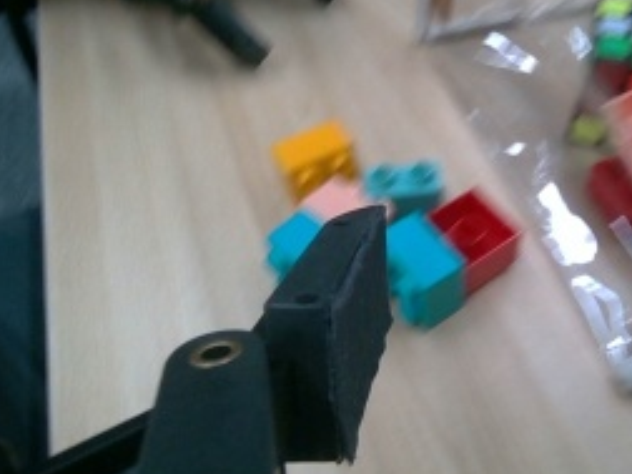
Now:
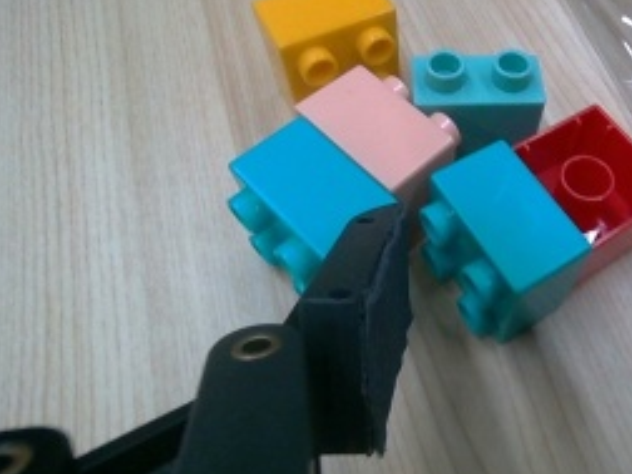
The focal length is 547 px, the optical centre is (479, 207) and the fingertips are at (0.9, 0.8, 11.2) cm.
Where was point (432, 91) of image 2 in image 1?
[377, 188]
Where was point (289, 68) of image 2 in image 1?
[293, 181]
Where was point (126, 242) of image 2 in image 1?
[198, 294]
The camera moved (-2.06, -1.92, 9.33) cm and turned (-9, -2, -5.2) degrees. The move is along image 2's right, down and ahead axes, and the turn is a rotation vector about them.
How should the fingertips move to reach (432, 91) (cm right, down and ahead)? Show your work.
In image 1: (377, 188)
Lens distortion: small
With the camera's turn undone = (377, 188) rotated by (9, 2, 5.2) degrees = (401, 93)
Disparity in x = 401 − 432 = -31 px
Pixels from centre = 401 − 479 = -78 px
Depth = (focal length × move right − pixels from centre × move ahead) / disparity = (547 × (-2.06) − (-78) × 9.33) / (-31) = (-1126.82 − (-727.74)) / (-31) = -399.08 / (-31) = 12.9 cm
Right of the camera = (x − centre x) × depth / focal length = (432 − 479) × 12.9 / 547 = -1.1 cm
Down from the camera = (y − centre y) × depth / focal length = (91 − 207) × 12.9 / 547 = -2.7 cm
Offset = (right, down, depth) − fingertips = (-1.1, -2.7, 12.9) − (0.9, 0.8, 11.2) = (-2.0, -3.5, 1.7) cm
Between the fingers? no
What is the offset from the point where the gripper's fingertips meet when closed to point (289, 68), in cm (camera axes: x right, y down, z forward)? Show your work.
In image 1: (293, 181)
Lens distortion: small
With the camera's turn undone = (293, 181) rotated by (9, 2, 5.2) degrees = (317, 78)
Disparity in x = 317 − 289 = 28 px
Pixels from centre = 317 − 479 = -162 px
Depth = (focal length × move right − pixels from centre × move ahead) / disparity = (547 × (-2.06) − (-162) × 9.33) / 28 = (-1126.82 − (-1511.46)) / 28 = 384.64 / 28 = 13.7 cm
Right of the camera = (x − centre x) × depth / focal length = (289 − 479) × 13.7 / 547 = -4.8 cm
Down from the camera = (y − centre y) × depth / focal length = (68 − 207) × 13.7 / 547 = -3.5 cm
Offset = (right, down, depth) − fingertips = (-4.8, -3.5, 13.7) − (0.9, 0.8, 11.2) = (-5.7, -4.3, 2.5) cm
Between the fingers? no
